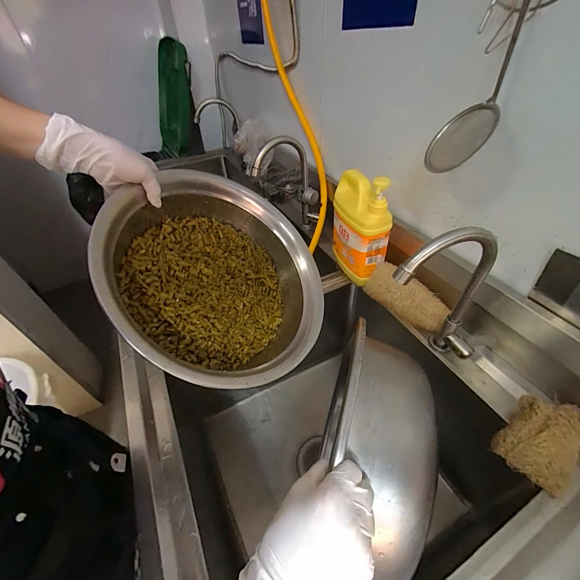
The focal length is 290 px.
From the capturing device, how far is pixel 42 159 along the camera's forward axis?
350mm

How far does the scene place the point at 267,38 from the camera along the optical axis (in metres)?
0.839

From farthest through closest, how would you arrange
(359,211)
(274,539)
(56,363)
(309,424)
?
1. (56,363)
2. (309,424)
3. (359,211)
4. (274,539)

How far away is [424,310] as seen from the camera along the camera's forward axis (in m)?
0.529

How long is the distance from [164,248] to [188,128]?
1.273 m

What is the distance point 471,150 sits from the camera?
377mm

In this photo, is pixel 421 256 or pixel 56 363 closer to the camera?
pixel 421 256

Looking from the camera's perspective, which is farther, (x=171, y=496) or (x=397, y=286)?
(x=397, y=286)

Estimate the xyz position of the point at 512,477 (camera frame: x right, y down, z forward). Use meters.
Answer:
(0.412, 0.348, 0.532)

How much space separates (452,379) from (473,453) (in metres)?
0.144

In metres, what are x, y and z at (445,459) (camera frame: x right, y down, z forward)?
(0.333, 0.363, 0.614)

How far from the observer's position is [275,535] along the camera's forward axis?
229mm

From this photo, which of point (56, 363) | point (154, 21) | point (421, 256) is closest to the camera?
point (421, 256)

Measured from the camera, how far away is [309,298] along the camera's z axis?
52.4cm

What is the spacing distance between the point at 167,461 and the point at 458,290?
0.544 metres

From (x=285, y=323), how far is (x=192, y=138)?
1.347 meters

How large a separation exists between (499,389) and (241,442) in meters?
0.536

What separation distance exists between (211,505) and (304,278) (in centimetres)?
46.3

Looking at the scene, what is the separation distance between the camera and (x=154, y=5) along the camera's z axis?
1.299 meters

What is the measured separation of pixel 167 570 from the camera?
1.058 feet

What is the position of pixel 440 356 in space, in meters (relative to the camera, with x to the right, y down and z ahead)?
(0.268, 0.119, 0.510)

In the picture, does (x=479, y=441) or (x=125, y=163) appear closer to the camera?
(x=125, y=163)

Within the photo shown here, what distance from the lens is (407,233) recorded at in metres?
0.608
